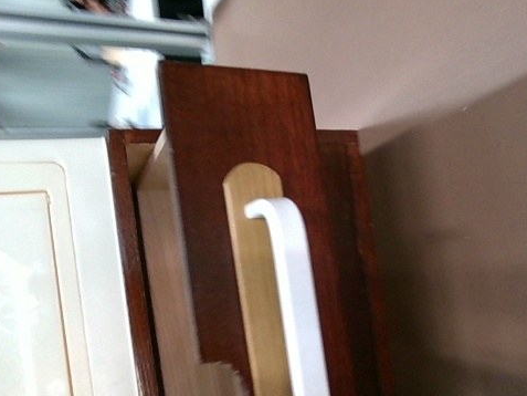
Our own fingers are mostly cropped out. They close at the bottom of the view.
Are my fingertips within 3.5 cm of the handle at (299, 346)?
a) No
b) Yes
=> b)
